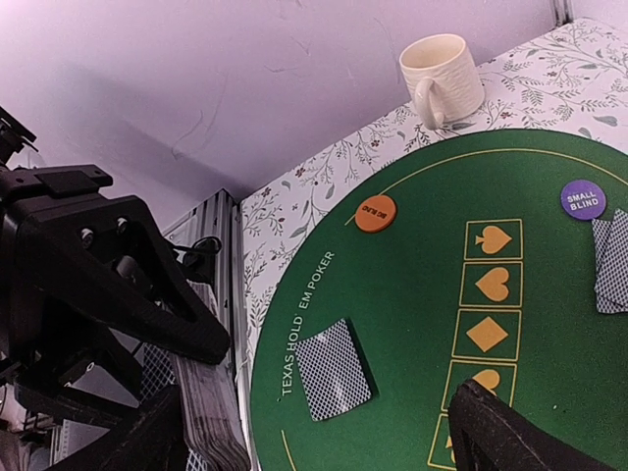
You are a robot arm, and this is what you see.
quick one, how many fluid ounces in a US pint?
A US pint is 16 US fluid ounces.

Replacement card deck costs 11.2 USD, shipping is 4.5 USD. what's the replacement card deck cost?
11.2 USD

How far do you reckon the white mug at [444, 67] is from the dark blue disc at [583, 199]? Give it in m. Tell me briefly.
0.211 metres

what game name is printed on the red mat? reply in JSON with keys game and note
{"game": "Texas Hold 'Em Poker", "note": "the mat is green, not red"}

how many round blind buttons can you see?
There are two round blind buttons.

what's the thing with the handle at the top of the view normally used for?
It's a mug, normally used for drinking hot drinks like coffee or tea.

